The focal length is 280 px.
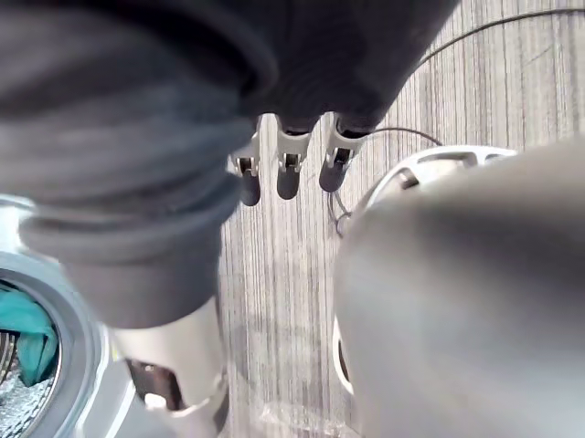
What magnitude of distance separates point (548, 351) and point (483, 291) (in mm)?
22

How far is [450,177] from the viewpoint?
0.098m

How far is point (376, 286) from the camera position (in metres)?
0.106

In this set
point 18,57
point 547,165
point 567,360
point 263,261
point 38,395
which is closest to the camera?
point 18,57

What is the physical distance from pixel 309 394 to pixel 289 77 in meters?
0.713

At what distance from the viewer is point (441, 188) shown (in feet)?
0.310

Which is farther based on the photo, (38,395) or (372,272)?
(38,395)

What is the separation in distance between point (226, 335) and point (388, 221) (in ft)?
2.276

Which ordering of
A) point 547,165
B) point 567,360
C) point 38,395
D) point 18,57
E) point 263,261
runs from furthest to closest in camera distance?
point 263,261 > point 38,395 > point 547,165 > point 567,360 > point 18,57

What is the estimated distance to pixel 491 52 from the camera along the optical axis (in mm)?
519

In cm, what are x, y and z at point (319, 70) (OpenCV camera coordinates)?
(0.8, -3.6, 6.3)

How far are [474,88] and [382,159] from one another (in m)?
0.207

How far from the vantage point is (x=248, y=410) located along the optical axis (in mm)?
693

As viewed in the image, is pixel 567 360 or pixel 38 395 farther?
pixel 38 395

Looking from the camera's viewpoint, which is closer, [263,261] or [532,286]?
[532,286]

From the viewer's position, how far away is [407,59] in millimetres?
65

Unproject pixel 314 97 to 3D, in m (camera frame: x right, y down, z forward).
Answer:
(0.008, -0.035, 0.071)

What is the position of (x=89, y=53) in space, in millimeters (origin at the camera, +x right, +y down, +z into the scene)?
(-24, -22, 33)

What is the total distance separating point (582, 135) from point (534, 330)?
0.624 m

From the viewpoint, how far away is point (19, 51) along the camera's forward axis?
31 mm

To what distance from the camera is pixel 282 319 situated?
2.171 feet

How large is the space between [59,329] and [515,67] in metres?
0.928

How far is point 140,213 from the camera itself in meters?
0.047
